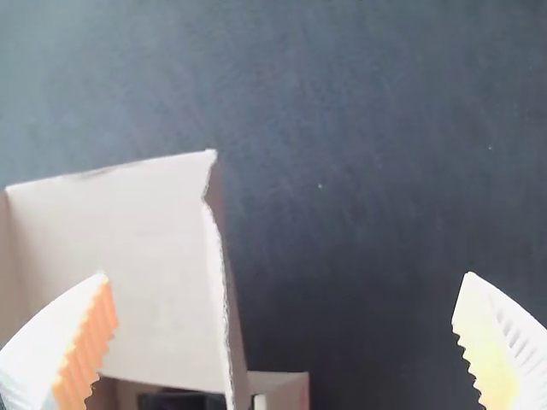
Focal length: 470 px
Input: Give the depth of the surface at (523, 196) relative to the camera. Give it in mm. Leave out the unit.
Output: 288
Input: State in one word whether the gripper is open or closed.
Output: Open
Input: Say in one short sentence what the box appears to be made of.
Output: The box appears to be made of cardboard.
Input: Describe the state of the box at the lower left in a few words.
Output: Open, with its flap raised
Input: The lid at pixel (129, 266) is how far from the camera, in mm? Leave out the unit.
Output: 237
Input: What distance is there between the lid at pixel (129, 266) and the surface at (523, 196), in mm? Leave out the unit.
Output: 258
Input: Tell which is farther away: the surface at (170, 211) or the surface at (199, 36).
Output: surface at (199, 36)
